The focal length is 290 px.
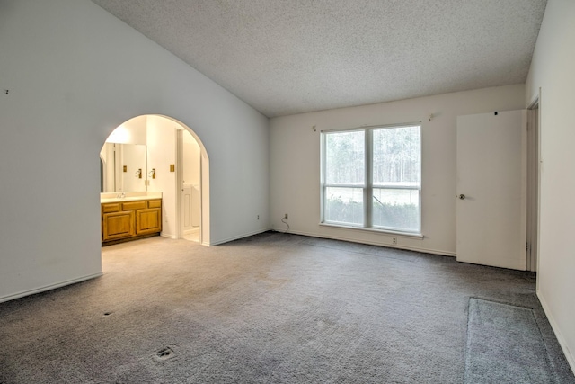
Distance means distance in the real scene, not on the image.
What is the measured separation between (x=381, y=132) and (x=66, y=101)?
447 cm

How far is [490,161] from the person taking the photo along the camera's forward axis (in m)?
3.93

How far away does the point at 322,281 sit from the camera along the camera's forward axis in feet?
11.2

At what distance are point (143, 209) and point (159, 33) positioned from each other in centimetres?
317

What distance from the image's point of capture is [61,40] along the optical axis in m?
3.21

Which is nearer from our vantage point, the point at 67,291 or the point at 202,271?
the point at 67,291

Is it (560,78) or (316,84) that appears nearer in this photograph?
(560,78)

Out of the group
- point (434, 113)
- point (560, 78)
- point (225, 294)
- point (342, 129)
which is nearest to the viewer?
point (560, 78)

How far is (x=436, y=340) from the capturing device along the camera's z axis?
219 centimetres

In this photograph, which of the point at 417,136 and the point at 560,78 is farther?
the point at 417,136

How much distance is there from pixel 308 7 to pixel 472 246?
12.2 ft

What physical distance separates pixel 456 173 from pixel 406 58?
5.77 ft

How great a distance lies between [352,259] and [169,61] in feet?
13.1

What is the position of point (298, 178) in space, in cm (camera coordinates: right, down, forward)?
(23, -28, 599)

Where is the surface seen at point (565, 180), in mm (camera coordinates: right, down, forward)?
(2033, -85, 2127)

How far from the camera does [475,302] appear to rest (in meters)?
2.83

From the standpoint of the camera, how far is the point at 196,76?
4.73 m

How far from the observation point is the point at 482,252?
13.1ft

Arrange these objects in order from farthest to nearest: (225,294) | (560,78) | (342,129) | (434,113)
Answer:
(342,129)
(434,113)
(225,294)
(560,78)

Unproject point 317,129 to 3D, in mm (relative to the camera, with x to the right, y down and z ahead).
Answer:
(590, -1234, 5707)

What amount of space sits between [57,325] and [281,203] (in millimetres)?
4362

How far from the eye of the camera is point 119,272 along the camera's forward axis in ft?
12.3

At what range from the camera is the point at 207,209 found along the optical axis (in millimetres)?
5062
